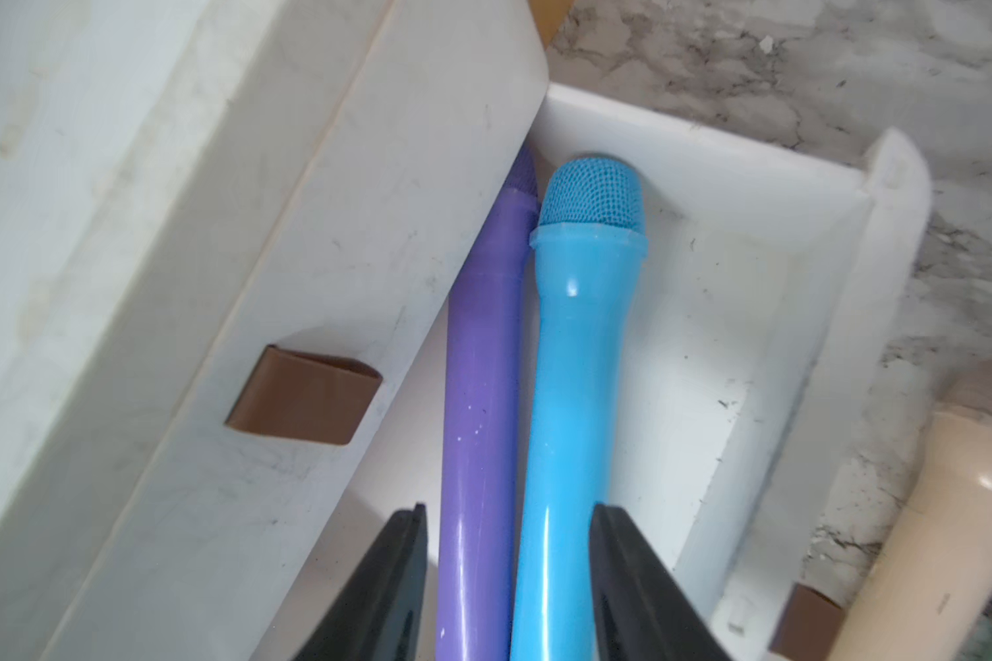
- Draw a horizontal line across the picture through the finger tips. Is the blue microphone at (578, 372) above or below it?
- In the picture, the blue microphone at (578, 372) is above the finger tips.
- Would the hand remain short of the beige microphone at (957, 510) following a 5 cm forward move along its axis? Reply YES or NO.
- YES
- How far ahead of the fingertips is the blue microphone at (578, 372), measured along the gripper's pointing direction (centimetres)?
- Still 8.0 cm.
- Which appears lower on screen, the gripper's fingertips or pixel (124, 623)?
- Pixel (124, 623) is lower in the picture.
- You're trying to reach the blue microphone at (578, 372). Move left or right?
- That's right.
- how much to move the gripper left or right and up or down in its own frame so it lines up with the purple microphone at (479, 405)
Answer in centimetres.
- Shift 0.8 cm left and 3.9 cm down.
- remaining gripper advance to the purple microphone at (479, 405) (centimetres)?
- It's 8.6 cm.
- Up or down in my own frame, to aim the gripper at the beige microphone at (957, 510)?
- Shift down.
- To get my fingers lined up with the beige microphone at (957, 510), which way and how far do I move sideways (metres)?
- That's 0.197 m right.
